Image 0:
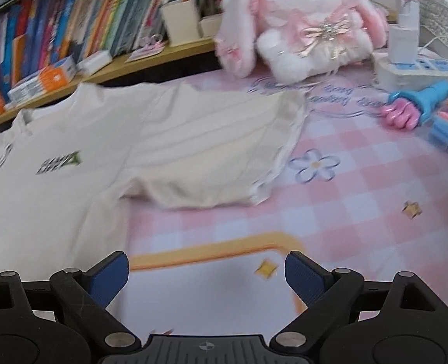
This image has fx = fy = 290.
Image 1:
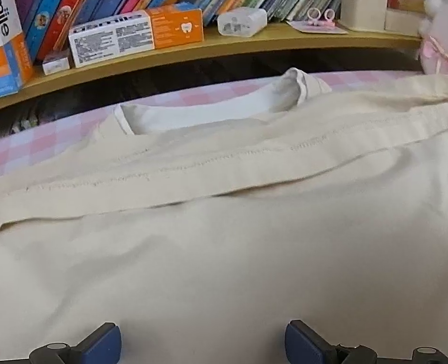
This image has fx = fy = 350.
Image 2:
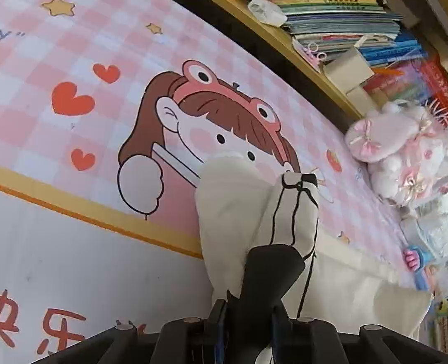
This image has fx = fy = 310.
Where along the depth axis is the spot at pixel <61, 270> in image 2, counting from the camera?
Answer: 14.0 centimetres
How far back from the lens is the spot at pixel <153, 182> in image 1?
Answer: 22.8 centimetres
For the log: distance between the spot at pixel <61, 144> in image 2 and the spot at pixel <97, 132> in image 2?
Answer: 2.9 centimetres
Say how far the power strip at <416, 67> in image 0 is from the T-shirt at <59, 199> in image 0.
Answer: 44.9 centimetres
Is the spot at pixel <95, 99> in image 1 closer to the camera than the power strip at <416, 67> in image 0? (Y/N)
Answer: N
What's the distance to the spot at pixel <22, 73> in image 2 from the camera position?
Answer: 17.7 centimetres
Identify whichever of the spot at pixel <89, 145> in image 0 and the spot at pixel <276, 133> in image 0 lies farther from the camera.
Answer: the spot at pixel <89, 145> in image 0
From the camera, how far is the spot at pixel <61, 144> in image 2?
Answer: 17.5 centimetres
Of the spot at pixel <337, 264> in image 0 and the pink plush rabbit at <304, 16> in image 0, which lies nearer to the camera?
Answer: the spot at pixel <337, 264> in image 0
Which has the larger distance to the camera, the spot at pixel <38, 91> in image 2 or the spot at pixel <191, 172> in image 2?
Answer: the spot at pixel <191, 172> in image 2
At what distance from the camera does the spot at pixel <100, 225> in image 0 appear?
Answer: 24.2 centimetres
